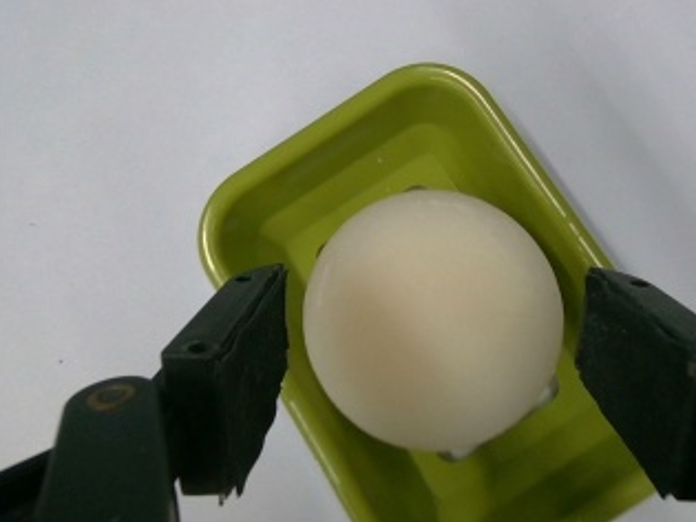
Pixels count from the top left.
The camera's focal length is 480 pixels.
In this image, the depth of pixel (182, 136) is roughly 18cm.
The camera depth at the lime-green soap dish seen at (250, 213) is 15cm.
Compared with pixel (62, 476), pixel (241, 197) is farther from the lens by 9cm.
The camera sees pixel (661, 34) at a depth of 16cm.
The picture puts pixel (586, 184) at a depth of 16cm.
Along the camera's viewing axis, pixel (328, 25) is 18cm out.
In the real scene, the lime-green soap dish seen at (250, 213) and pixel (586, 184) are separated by 11cm, point to point.
